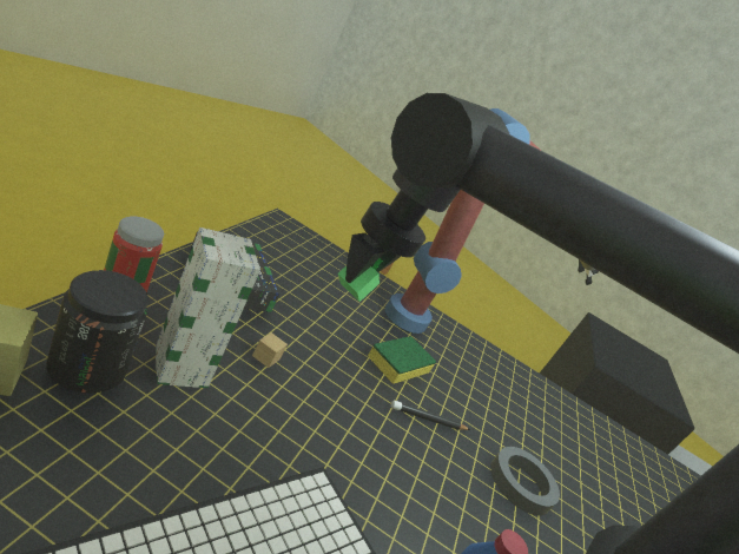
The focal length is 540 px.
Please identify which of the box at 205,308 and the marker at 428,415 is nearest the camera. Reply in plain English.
Closer: the box
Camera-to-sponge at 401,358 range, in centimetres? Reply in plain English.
I'd say 95.4 cm.
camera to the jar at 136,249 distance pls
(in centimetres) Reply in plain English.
It's about 73.4 cm away.
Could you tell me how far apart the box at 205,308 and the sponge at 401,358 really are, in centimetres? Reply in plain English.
Just about 41.3 cm.
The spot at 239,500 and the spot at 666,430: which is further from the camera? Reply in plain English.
That's the spot at 666,430.
